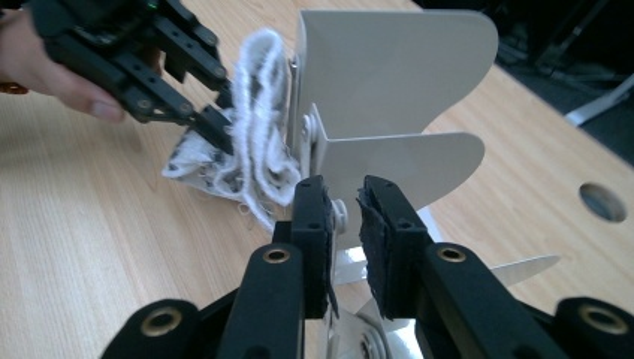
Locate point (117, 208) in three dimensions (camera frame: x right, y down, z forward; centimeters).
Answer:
(-16.4, 2.4, 26.7)

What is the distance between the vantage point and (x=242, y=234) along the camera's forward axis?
26.9 centimetres

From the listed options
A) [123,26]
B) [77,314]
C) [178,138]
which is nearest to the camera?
[123,26]

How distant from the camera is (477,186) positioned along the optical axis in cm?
33.4

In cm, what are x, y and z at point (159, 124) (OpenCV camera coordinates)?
(-15.5, -5.4, 32.0)

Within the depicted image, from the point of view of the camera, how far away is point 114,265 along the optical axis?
241 millimetres

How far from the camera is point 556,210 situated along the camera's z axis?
332 mm

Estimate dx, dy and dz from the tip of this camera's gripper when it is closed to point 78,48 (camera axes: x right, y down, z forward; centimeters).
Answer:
(-13.6, -7.7, 6.1)

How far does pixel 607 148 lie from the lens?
139.0cm

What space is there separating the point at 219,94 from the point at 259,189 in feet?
0.240

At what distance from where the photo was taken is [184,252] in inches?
10.01

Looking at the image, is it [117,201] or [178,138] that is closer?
[117,201]

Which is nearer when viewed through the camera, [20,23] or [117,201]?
[20,23]

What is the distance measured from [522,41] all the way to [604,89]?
46.0 cm

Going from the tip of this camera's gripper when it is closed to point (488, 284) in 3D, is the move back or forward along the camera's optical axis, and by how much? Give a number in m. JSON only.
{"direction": "back", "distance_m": 0.054}

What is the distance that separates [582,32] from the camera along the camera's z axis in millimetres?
1672

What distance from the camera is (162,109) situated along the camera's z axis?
7.65 inches

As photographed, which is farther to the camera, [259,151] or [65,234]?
[65,234]

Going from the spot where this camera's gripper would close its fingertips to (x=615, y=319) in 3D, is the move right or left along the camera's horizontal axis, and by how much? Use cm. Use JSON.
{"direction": "right", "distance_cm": 4.0}

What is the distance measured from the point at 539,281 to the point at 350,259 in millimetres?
172

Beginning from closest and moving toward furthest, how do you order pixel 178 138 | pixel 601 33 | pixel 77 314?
pixel 77 314
pixel 178 138
pixel 601 33

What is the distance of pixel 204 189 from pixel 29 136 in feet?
0.609

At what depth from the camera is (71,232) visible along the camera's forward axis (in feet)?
0.820

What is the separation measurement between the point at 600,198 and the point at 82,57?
47.7 centimetres

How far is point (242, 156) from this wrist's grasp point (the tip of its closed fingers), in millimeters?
103

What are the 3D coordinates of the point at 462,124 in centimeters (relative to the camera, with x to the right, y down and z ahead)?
(17.3, -6.4, 38.3)

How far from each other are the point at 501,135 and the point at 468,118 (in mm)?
42
